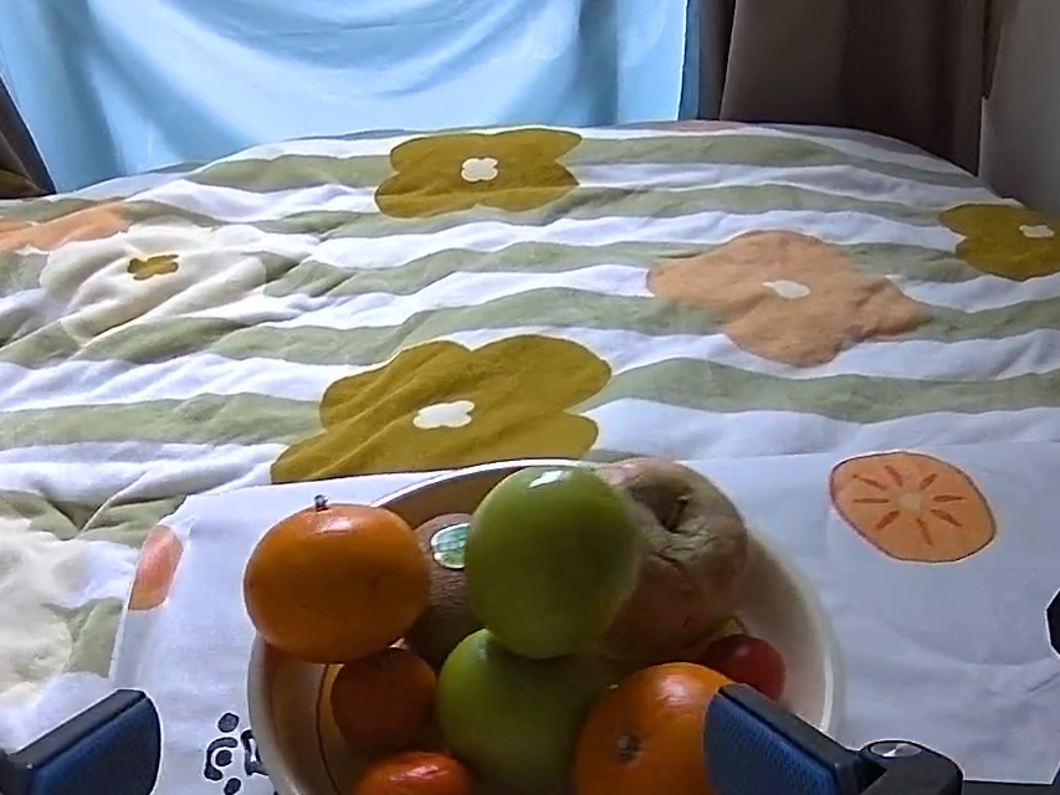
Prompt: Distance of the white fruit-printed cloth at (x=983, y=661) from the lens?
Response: 32 cm.

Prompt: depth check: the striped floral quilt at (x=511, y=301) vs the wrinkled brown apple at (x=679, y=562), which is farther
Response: The striped floral quilt.

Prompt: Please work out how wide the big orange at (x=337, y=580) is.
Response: 6 cm.

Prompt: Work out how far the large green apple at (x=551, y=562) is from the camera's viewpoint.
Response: 26 cm.

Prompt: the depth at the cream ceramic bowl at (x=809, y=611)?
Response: 31 cm.

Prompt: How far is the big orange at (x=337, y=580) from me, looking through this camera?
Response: 29 cm.

